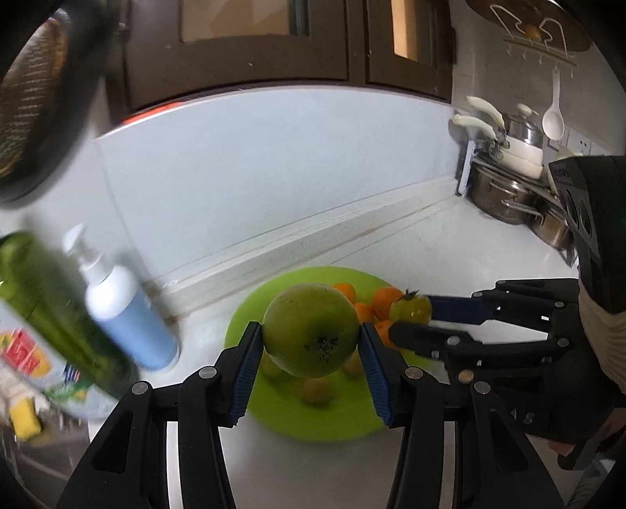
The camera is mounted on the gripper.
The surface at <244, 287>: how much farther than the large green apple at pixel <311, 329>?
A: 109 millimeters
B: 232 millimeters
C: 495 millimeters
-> B
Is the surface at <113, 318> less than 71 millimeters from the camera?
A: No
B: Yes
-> A
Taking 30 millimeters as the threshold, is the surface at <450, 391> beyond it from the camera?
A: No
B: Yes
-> B
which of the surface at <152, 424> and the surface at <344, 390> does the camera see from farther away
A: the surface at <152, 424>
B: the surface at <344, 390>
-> B
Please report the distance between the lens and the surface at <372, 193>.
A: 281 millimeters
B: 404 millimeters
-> B
